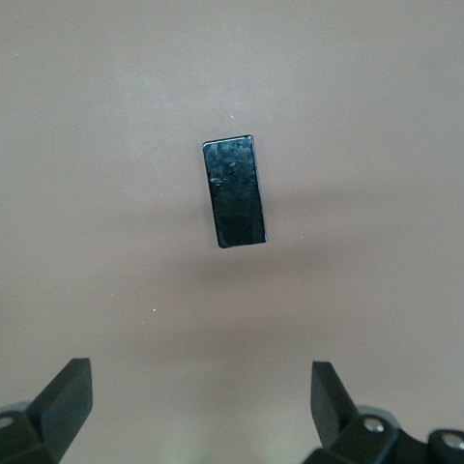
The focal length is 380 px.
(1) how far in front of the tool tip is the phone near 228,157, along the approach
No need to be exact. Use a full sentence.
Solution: The approach-axis offset between the TCP and the phone near 228,157 is 38 centimetres.
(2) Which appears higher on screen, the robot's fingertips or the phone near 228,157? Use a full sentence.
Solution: In the picture, the phone near 228,157 appears higher than the robot's fingertips.
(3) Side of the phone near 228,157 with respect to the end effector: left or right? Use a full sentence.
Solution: To center on the phone near 228,157, the arm must translate right.
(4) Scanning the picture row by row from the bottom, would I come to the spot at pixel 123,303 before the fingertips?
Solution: No.
